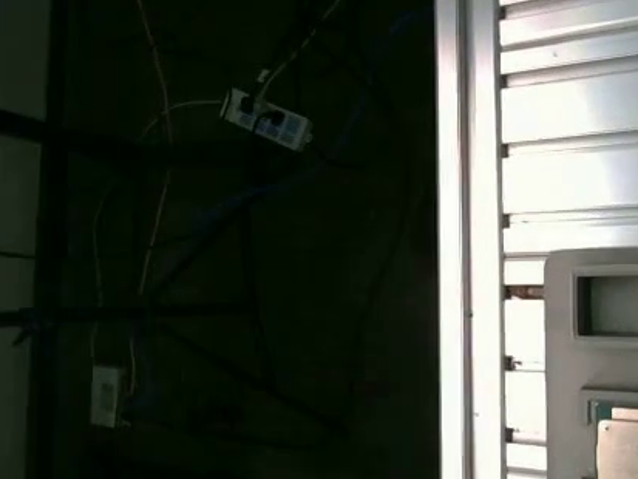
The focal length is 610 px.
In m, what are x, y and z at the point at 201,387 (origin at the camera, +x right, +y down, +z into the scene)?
(-0.247, 0.312, 1.285)

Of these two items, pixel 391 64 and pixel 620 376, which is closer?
pixel 620 376

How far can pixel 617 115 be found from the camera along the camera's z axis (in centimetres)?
27.2

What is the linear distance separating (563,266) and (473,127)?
0.079m

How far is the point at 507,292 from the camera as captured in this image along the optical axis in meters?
0.290

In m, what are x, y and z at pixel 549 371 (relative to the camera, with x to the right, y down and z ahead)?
(0.103, 0.059, 0.267)

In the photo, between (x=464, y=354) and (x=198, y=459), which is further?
(x=198, y=459)

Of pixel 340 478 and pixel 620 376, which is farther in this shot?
pixel 340 478

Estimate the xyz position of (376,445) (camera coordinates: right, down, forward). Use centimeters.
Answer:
(10.2, 36.7, 107.0)

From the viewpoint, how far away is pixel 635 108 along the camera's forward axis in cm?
26.9

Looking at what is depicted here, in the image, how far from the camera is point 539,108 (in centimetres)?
28.7

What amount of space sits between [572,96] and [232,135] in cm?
102.6

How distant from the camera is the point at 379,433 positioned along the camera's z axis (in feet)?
3.503

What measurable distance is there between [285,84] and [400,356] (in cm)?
56.6

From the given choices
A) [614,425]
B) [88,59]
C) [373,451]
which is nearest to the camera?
[614,425]

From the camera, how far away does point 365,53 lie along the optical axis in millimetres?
1132

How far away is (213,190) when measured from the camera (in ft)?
4.253

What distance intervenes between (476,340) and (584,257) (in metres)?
0.062

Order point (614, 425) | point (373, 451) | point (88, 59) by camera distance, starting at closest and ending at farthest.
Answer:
1. point (614, 425)
2. point (373, 451)
3. point (88, 59)

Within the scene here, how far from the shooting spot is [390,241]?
107.9 centimetres

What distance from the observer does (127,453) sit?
53.90 inches

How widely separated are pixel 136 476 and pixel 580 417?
50.65 inches

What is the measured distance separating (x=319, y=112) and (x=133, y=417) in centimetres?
78.7
